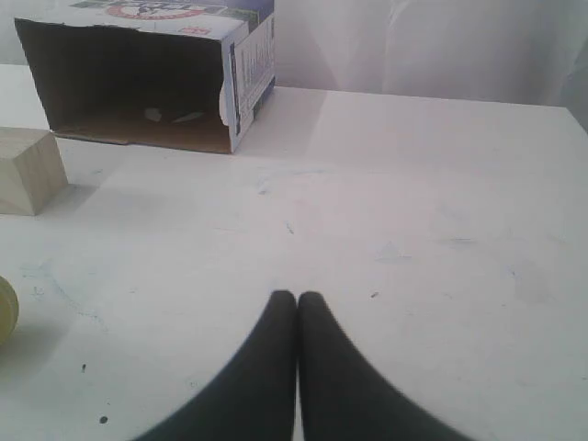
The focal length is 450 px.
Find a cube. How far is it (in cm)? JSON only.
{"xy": [28, 168], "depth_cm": 43.5}
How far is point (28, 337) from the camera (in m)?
0.33
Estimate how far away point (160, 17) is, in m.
0.55
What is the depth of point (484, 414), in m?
0.28
